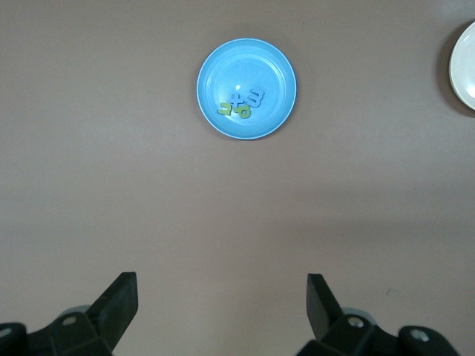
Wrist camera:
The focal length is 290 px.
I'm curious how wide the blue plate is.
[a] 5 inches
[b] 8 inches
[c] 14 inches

b

